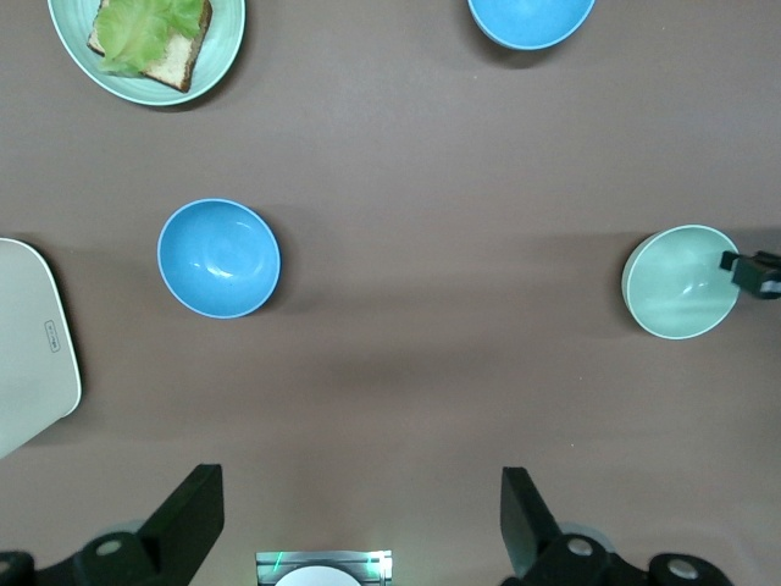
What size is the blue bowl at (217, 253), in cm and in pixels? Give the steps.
Actual size ~ 13.3 cm
Edges: (158, 258), (280, 258)
Size in pixels = 280 - 158 = 122 px
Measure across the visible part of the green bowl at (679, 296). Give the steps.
Actual size ~ 13.9 cm
Edges: (677, 227), (683, 339)
Size in pixels = sqrt((683 - 677)**2 + (339 - 227)**2) = 112 px
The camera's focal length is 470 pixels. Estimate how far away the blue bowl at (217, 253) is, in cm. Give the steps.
Distance from the camera = focal length * actual size / size in pixels = 470 * 13.3 / 122 = 51.2 cm
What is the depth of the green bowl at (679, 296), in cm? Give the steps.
Distance from the camera = focal length * actual size / size in pixels = 470 * 13.9 / 112 = 58.3 cm
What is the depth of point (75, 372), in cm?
58.6
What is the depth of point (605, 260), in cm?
59.2
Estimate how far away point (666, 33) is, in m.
0.529
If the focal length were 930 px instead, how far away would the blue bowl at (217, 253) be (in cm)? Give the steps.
Distance from the camera = focal length * actual size / size in pixels = 930 * 13.3 / 122 = 101.4 cm
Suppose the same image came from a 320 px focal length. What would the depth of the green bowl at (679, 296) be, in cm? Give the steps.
Distance from the camera = focal length * actual size / size in pixels = 320 * 13.9 / 112 = 39.7 cm
